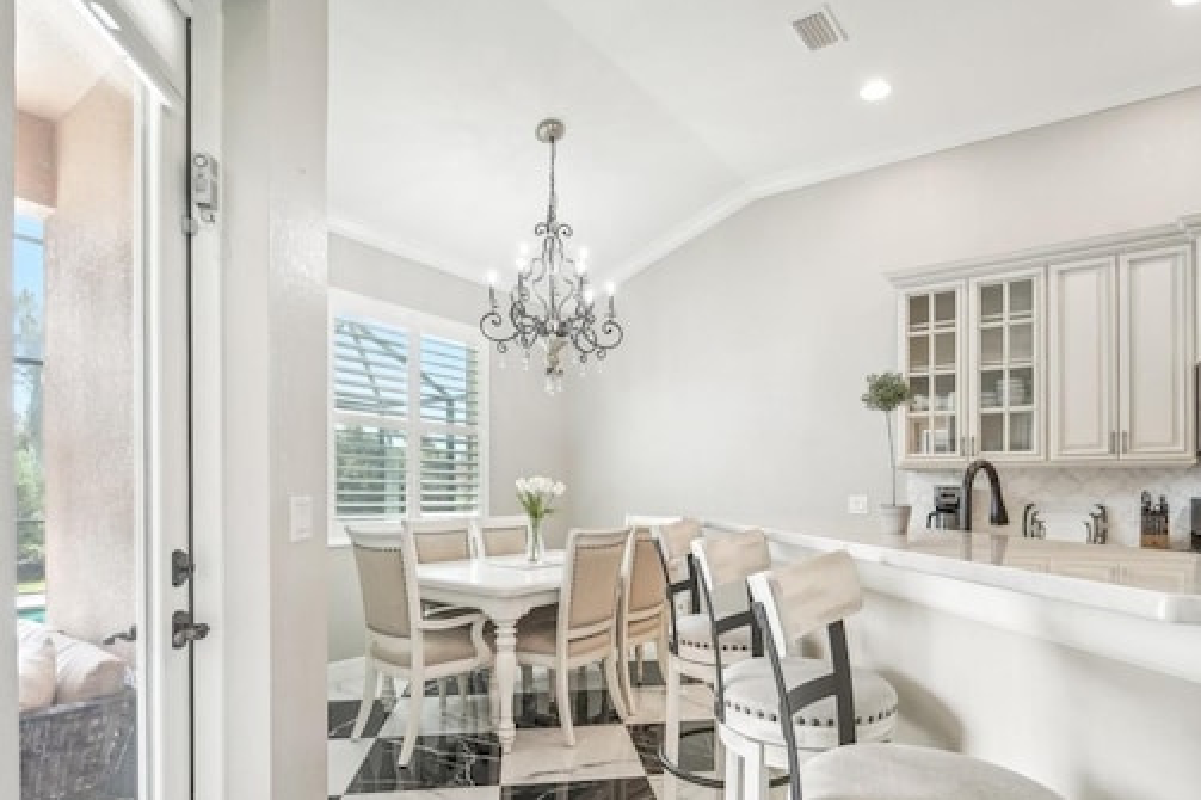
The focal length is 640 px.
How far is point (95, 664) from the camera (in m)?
1.218
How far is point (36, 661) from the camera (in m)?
1.089
